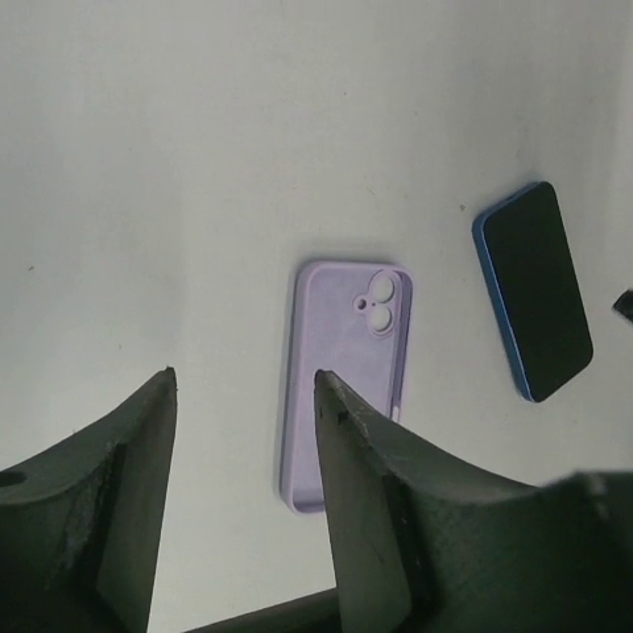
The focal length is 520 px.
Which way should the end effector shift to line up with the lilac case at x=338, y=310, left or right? right
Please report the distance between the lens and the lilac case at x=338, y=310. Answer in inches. roughly 11.7 inches
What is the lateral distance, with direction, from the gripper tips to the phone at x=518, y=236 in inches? right 7.0 inches
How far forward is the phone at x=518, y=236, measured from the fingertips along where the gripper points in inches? roughly 6.6 inches
